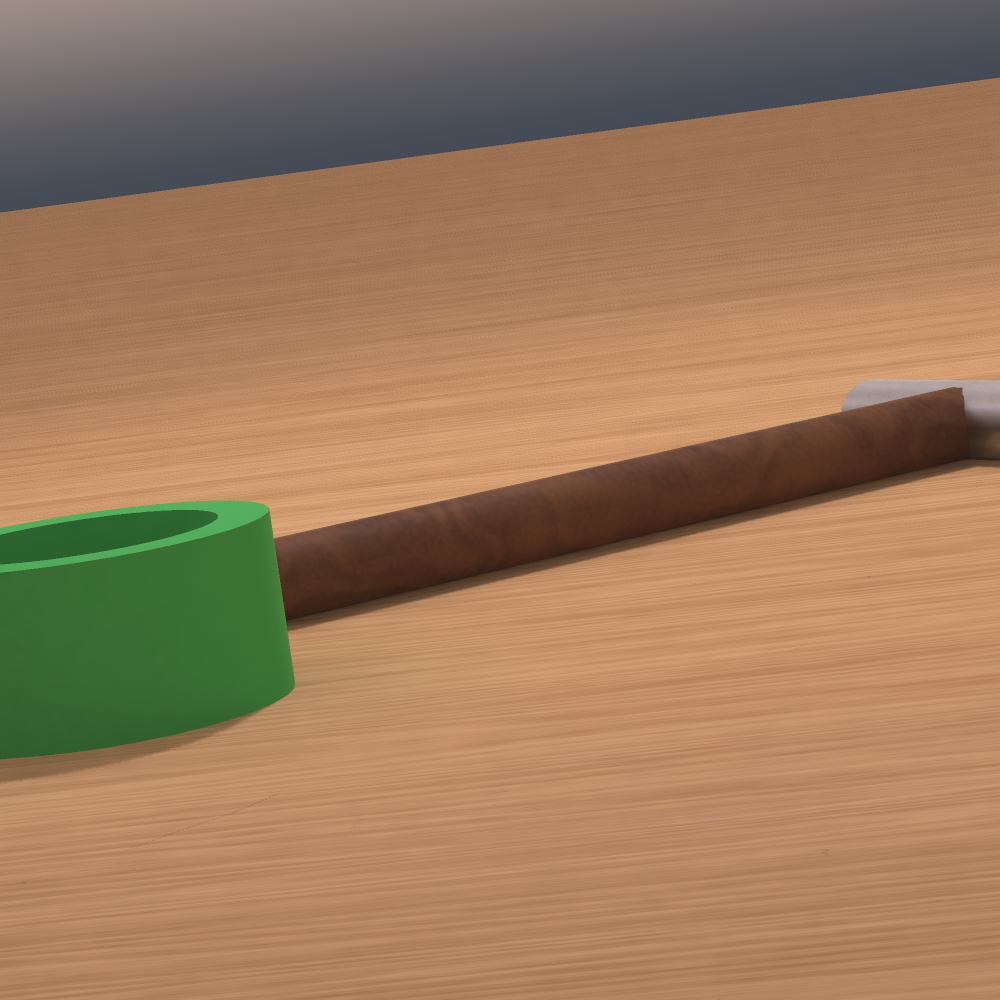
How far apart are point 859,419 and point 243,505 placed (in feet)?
0.914

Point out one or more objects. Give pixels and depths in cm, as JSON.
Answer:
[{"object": "hammer", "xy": [641, 494], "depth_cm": 109.5}]

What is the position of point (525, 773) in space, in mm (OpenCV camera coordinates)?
(6, 62, 781)

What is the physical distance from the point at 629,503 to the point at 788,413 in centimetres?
30.7

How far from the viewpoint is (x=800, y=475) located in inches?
44.46

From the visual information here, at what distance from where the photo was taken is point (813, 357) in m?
1.588

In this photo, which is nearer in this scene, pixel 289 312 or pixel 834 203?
pixel 289 312

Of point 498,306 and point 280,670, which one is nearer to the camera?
point 280,670

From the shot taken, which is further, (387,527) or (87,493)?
(87,493)

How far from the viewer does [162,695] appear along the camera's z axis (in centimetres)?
88.4

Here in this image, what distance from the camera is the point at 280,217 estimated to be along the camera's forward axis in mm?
3872

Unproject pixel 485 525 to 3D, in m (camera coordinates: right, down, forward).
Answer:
(-0.004, 0.008, 1.064)

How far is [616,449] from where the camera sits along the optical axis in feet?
4.427

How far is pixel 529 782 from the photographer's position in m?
0.771

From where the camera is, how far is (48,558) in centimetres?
96.3

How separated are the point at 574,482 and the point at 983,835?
431 mm

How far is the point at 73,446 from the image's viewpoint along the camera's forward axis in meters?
1.654

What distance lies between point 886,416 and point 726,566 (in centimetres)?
14.4
